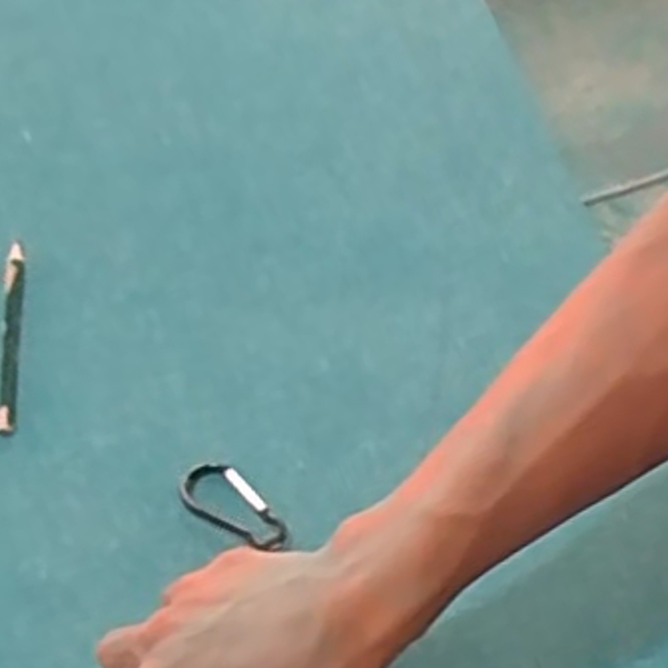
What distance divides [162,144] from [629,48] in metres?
1.265

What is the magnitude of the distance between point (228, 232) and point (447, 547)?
28.3 cm

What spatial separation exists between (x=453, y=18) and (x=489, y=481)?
15.24 inches

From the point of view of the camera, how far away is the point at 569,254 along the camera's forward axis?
62.5 cm

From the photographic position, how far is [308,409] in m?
0.585

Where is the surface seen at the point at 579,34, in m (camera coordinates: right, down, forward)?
(0.364, -0.441, 1.771)

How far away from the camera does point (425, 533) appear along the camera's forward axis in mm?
401

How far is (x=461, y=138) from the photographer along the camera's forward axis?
2.190ft

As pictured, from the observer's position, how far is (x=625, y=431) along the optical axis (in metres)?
0.401

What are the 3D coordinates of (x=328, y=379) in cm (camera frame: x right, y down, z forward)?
(-0.3, 2.3, 59.2)

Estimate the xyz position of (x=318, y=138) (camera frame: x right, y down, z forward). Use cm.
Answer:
(-0.8, -10.6, 66.2)

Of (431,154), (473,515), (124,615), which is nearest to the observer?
(473,515)

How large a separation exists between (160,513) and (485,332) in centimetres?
18.6

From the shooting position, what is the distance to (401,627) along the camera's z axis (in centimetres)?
40.4

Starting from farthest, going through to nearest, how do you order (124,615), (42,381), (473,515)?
(42,381), (124,615), (473,515)

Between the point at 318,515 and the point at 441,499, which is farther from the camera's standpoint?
the point at 318,515

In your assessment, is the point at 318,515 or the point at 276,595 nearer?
the point at 276,595

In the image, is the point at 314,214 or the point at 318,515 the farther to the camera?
the point at 314,214

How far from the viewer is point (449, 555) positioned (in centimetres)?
40.2

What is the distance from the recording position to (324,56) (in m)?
0.690

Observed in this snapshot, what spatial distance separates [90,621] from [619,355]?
0.278 m

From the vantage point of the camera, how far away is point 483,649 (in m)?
0.520

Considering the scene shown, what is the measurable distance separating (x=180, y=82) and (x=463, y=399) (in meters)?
0.244
